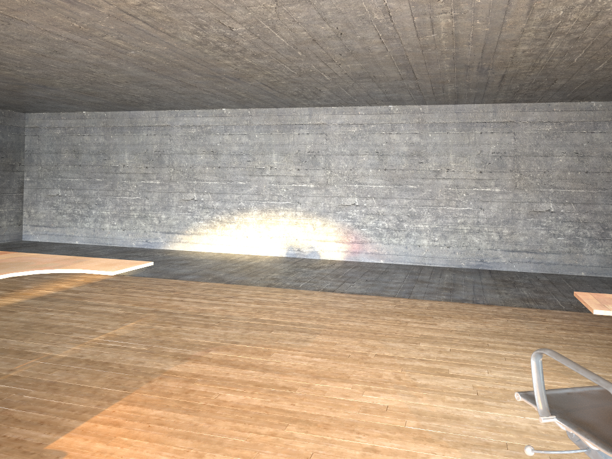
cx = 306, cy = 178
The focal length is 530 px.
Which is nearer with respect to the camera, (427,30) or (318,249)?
(427,30)

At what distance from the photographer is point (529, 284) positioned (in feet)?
23.1

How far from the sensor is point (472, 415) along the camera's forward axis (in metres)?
2.80

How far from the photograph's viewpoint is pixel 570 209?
312 inches

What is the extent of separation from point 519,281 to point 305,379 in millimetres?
4948

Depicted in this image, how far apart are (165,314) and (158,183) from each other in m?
5.45

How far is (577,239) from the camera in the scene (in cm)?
790

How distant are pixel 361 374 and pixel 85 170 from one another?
28.0ft

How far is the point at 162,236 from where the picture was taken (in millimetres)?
9856

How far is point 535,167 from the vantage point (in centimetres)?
807

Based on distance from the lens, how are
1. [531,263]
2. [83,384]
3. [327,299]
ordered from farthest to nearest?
[531,263] → [327,299] → [83,384]

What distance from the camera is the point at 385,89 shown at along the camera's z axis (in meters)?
7.21

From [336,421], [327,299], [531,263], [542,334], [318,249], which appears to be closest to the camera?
[336,421]

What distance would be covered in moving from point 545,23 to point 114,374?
4.03 m

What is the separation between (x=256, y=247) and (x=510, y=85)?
16.3ft

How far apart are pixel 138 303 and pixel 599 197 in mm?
6622

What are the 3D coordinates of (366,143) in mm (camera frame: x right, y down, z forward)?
(1013, -586, 8806)

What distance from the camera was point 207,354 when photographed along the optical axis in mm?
3684

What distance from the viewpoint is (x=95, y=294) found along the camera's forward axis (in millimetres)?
5529

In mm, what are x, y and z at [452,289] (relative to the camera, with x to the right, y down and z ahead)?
(1826, 1391, 6592)

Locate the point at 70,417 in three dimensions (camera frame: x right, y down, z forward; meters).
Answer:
(-1.19, 1.21, 2.67)

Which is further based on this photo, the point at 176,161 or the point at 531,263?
the point at 176,161

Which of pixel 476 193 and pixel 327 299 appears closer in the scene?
pixel 327 299
